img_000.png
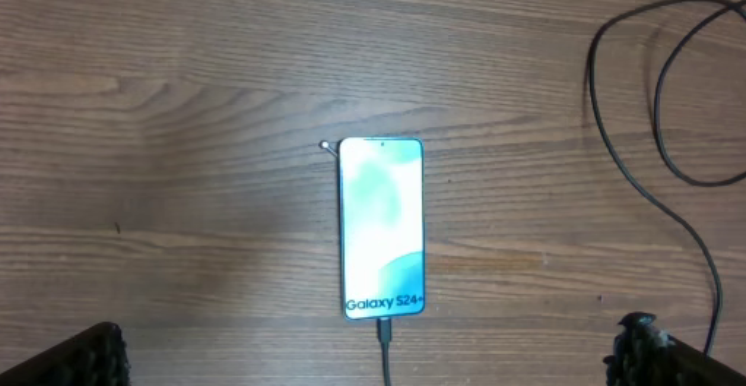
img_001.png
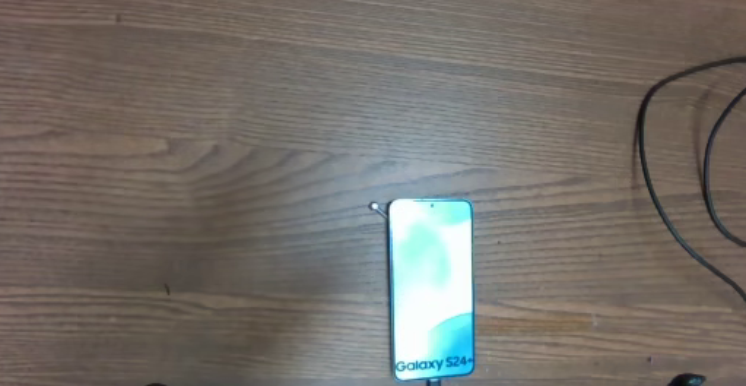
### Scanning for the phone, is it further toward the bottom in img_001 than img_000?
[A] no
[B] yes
B

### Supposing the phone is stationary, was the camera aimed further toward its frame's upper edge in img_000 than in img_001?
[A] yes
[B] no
B

